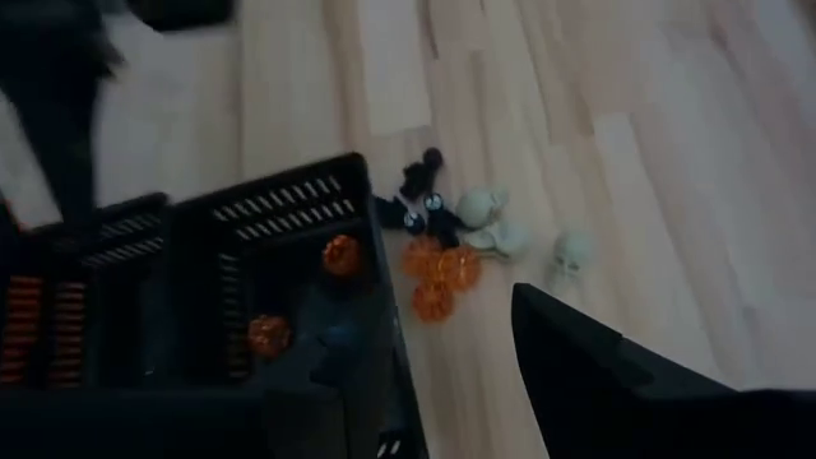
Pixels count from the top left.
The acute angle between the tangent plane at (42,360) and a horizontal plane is 81°.
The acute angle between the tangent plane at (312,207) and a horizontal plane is 76°.
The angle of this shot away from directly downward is 21°.
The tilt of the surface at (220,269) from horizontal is 78°.
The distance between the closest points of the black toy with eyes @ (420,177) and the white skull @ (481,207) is 2.3 centimeters.
